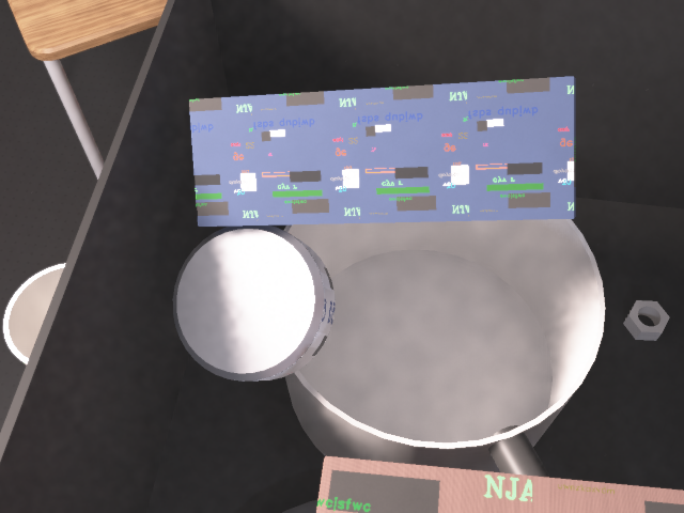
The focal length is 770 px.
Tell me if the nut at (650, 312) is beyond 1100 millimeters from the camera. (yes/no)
No
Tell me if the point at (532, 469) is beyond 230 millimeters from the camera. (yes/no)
Yes
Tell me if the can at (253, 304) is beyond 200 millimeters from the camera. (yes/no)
Yes
